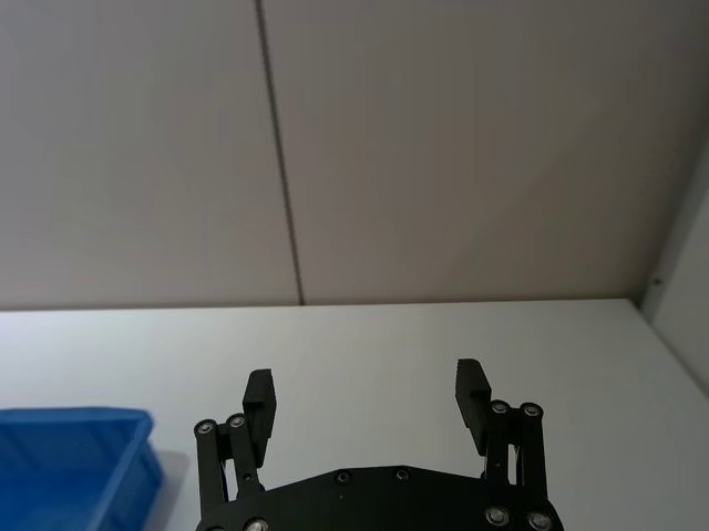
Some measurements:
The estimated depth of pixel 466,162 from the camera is forty-six centimetres.
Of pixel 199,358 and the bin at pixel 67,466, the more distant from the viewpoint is pixel 199,358.
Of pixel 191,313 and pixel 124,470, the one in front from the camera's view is pixel 124,470.
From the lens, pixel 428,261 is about fifty-four centimetres away.
